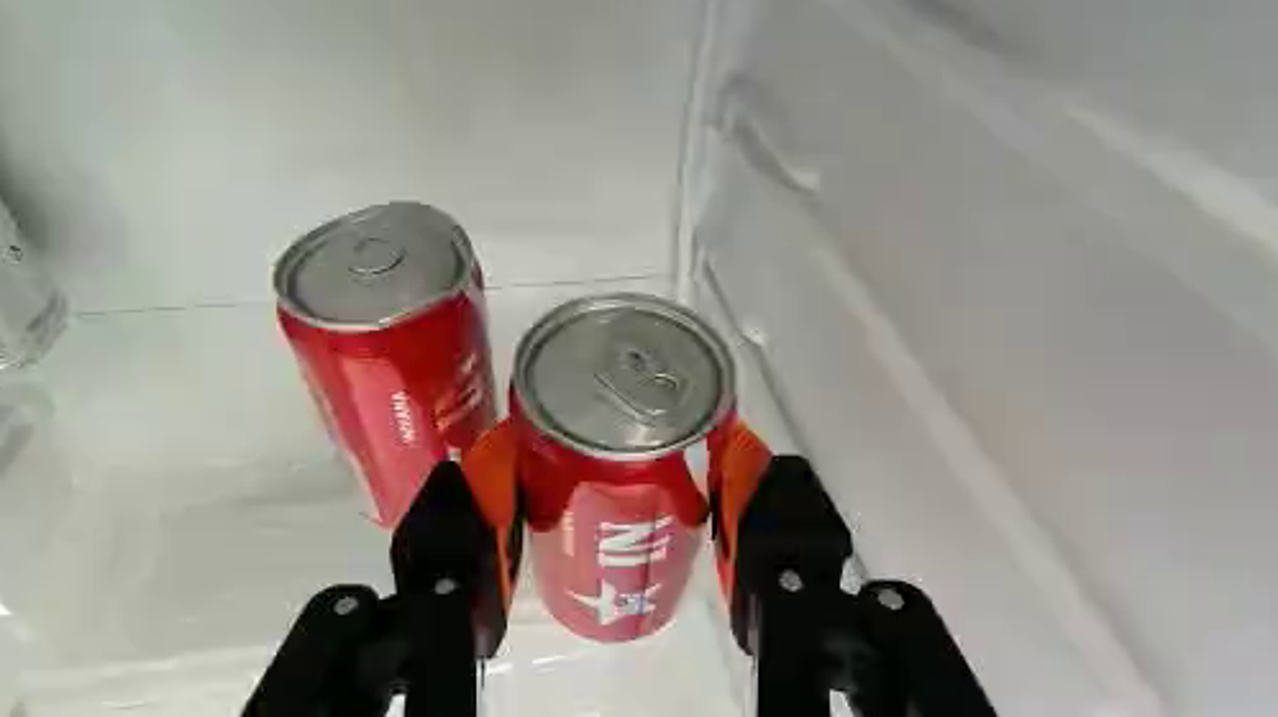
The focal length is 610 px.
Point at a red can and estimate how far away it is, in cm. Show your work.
Location: (380, 300)
Opposite edges: (313, 396), (486, 317)
Size in the image = √((486 - 313)² + (396 - 317)²) = 190 px
Real size ≈ 5.1 cm
Distance from the camera = focal length × real size / size in the image = 610 × 5.1 / 190 = 16.4 cm
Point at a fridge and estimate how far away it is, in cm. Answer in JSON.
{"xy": [948, 39], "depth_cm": 16.3}
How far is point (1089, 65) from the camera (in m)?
0.126
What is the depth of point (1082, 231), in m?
0.129
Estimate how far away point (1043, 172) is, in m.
0.138
